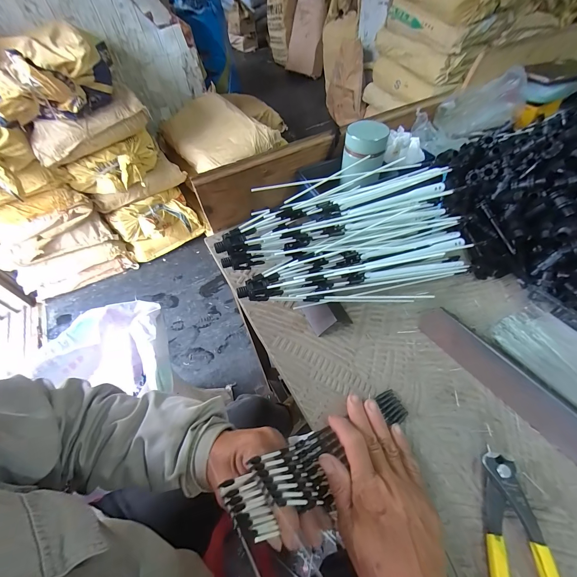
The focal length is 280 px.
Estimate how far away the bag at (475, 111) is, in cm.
52.5
